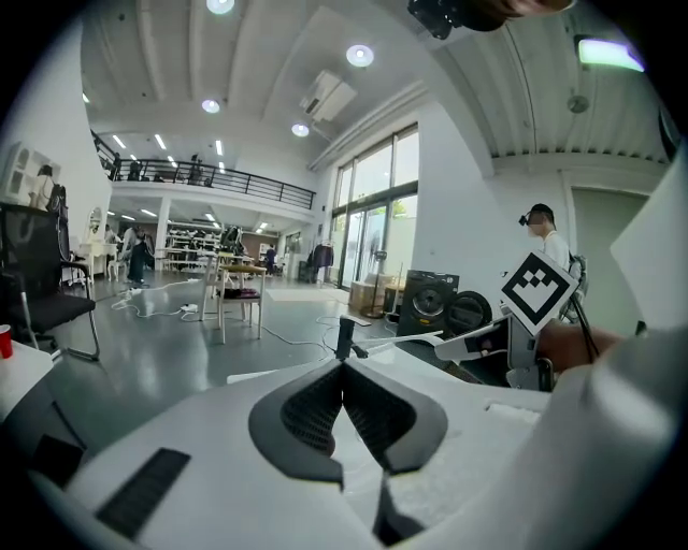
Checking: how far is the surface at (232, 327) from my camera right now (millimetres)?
1491 millimetres

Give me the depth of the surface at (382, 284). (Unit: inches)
117.5 inches

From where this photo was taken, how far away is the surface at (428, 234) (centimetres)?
246.6 centimetres

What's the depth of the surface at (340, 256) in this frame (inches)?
189.9 inches

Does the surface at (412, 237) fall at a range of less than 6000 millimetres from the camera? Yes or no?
yes

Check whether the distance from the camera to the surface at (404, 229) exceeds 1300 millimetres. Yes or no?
yes

